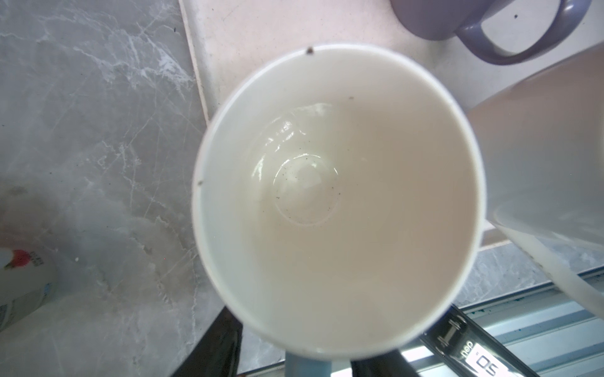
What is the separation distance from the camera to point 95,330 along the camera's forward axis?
162 mm

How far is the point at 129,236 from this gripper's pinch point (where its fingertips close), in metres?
0.14

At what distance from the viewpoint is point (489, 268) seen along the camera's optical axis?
0.563 feet

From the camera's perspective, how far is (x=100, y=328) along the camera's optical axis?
0.533 ft

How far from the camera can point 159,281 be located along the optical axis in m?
0.16

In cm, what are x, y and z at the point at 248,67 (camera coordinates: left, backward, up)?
(3.5, -16.0, 8.3)

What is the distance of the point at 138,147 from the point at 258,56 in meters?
0.11

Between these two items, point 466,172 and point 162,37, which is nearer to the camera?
point 466,172

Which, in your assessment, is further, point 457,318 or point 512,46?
point 512,46

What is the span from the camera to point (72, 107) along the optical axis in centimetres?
16.0

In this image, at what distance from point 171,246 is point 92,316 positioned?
79 millimetres

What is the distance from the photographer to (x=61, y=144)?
16.0 centimetres

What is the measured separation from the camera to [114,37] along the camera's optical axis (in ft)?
0.53

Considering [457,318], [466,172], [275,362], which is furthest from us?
[275,362]

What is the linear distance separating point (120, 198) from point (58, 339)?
111 millimetres

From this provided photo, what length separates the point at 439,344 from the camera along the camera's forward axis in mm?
145

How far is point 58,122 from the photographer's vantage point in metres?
0.16

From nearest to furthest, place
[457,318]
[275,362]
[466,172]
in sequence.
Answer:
[466,172]
[457,318]
[275,362]

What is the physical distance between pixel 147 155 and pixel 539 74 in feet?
0.76

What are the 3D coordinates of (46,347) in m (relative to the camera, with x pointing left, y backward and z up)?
(0.189, -0.161, -0.117)

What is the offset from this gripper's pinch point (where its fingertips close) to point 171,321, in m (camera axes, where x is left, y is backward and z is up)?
(0.095, -0.070, -0.048)

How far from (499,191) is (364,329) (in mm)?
98

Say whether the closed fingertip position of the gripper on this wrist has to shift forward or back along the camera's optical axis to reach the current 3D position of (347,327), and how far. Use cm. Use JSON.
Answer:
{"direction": "back", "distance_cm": 3.0}

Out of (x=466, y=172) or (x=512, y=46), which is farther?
(x=512, y=46)

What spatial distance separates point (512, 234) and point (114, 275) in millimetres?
272

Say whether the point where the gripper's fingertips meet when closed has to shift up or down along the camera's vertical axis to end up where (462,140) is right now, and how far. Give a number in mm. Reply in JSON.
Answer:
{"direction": "up", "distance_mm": 62}

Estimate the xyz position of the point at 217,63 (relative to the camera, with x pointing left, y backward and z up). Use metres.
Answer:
(0.058, -0.160, 0.085)
